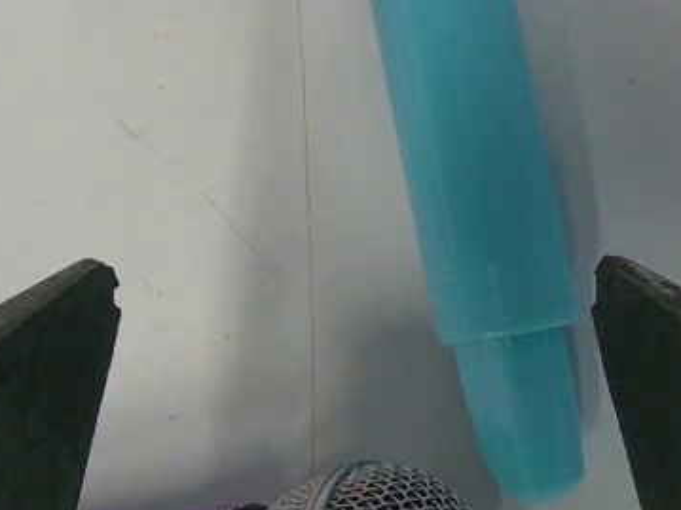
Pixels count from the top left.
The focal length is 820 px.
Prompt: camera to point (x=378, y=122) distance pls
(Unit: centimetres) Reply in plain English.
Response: Close to 21.9 cm.

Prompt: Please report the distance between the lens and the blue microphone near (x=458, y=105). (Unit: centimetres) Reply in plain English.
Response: 17.8 cm from the camera.

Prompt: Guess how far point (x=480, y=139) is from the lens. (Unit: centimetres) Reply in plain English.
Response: I'd estimate 17.6 cm.

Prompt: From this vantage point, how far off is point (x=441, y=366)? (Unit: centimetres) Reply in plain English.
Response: Close to 20.9 cm.

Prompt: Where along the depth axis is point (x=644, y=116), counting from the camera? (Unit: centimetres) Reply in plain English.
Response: Somewhere near 18.6 cm.

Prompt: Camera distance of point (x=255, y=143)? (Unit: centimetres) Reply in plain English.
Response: 23.8 cm from the camera.

